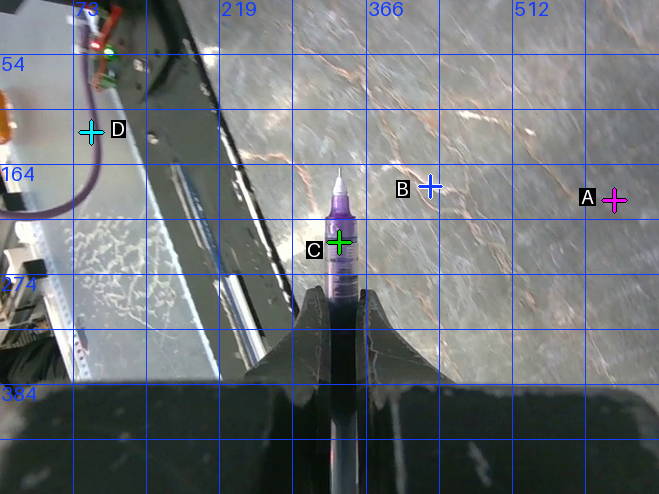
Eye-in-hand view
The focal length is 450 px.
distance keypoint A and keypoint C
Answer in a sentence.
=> As the crow flies, keypoint A to keypoint C is 101 mm.
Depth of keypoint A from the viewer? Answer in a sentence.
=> The camera's distance to keypoint A comes out to 149 mm.
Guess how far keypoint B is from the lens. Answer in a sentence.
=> From where the picture was taken, keypoint B is about 198 mm away.
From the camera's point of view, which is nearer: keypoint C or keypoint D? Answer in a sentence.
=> Of the two, keypoint C and keypoint D, the one nearest the camera is keypoint C.
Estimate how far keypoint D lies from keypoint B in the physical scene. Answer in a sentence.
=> The estimated distance from keypoint D to keypoint B is 388 mm.
